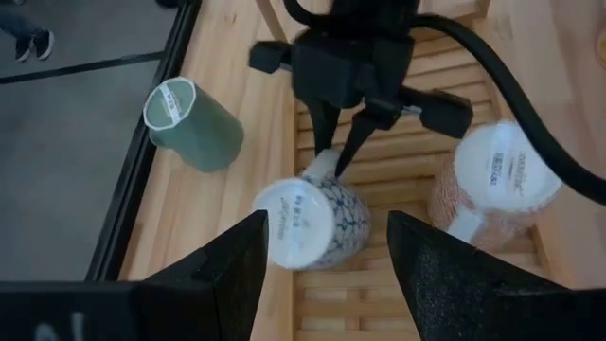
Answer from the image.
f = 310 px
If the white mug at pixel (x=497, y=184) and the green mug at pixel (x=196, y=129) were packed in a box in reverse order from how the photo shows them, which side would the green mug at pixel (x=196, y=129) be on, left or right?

right

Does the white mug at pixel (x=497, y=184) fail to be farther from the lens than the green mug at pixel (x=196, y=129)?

yes

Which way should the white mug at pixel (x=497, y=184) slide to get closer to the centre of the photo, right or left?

left

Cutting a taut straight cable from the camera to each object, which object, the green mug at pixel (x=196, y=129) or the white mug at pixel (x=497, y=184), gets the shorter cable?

the white mug

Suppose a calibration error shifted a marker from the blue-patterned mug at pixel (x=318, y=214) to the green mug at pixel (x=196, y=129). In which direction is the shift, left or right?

left

